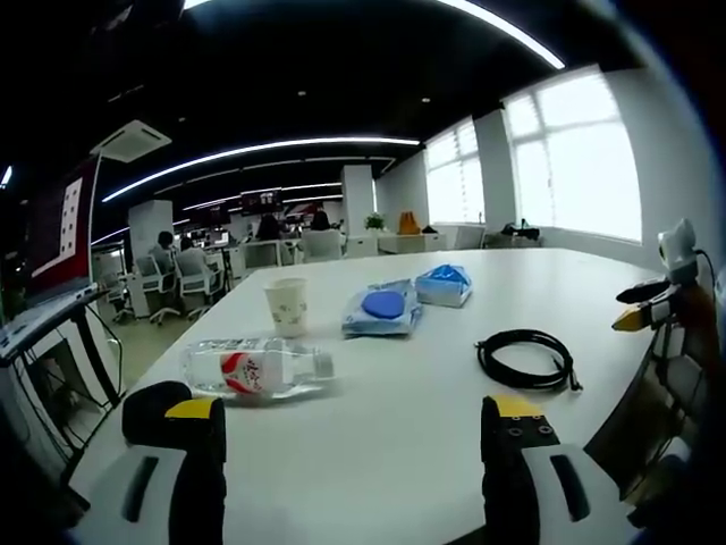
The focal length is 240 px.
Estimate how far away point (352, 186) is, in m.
5.240
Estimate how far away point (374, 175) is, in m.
5.480
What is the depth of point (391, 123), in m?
3.534
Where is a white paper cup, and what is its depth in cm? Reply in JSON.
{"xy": [286, 294], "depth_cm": 34.5}
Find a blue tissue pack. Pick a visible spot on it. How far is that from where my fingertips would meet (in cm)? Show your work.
Where the fingertips would meet: at (355, 379), depth ~ 12.4 cm
Blue tissue pack: at (387, 309), depth ~ 41.5 cm
Forward = object depth - fingertip depth = 41.5 - 12.4 = 29.1 cm
Right of the fingertips ~ 4.9 cm
Down from the fingertips ~ -1.1 cm
Distance = sqrt(forward**2 + right**2 + down**2) = sqrt(29.1**2 + 4.9**2 + (-1.1)**2) = 29.5 cm
